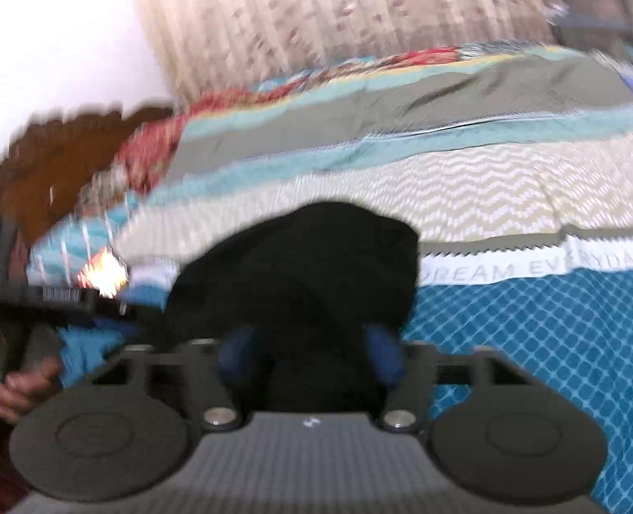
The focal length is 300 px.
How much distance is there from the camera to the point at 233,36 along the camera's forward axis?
1.271 metres

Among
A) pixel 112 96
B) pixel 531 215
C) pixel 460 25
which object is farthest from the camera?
pixel 112 96

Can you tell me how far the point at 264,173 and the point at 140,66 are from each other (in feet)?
4.381

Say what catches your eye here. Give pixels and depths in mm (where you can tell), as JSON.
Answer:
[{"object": "brown wooden headboard", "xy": [63, 157], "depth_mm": 936}, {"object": "black pants", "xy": [299, 272]}]

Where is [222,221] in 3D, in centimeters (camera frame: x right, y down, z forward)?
(-19.7, -7.6, 62.2)

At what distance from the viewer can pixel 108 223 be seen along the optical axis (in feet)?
2.711

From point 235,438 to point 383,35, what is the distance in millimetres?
1506

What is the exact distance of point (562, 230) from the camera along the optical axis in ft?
0.849

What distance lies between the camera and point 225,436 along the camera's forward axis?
50mm

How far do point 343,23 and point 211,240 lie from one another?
121.3 centimetres

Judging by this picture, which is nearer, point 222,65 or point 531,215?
point 531,215

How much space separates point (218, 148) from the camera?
94.1 cm

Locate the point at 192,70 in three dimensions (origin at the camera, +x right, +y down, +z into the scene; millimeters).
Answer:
(-732, -1116, 1464)

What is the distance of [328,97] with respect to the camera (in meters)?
0.829

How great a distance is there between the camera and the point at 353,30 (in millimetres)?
1113

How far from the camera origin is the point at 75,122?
97.0cm

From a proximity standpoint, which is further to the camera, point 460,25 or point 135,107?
point 135,107

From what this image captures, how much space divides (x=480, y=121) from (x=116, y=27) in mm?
1865
